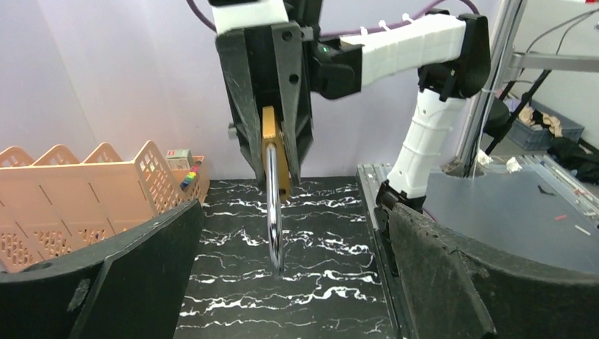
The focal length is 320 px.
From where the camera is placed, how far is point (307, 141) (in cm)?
27.7

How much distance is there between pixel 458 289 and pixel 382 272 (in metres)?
0.581

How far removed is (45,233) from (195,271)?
274 millimetres

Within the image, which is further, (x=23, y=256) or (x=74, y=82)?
(x=74, y=82)

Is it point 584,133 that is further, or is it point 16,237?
point 584,133

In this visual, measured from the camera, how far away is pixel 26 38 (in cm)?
67.4

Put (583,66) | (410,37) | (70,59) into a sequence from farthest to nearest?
(70,59)
(583,66)
(410,37)

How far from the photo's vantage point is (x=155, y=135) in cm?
86.7

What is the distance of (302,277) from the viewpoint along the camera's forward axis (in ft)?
2.046

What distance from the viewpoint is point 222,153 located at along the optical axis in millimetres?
884

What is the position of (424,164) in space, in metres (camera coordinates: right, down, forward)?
(0.224, -0.009, 0.568)

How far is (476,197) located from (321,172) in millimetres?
411

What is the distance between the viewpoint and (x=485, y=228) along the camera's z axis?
718 mm

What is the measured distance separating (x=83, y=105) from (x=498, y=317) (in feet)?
3.279

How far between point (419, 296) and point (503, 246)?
700 millimetres

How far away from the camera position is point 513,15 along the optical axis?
0.676 meters

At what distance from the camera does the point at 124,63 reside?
2.504ft

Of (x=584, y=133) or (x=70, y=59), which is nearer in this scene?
(x=70, y=59)

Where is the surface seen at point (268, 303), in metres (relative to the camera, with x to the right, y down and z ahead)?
(-0.057, 0.246, 0.578)

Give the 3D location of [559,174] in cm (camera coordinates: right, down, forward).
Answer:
(73.0, 1.4, 88.0)

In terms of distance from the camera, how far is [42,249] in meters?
0.579

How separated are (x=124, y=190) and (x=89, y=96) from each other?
46.4 cm

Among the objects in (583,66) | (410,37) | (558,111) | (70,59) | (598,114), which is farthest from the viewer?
(558,111)
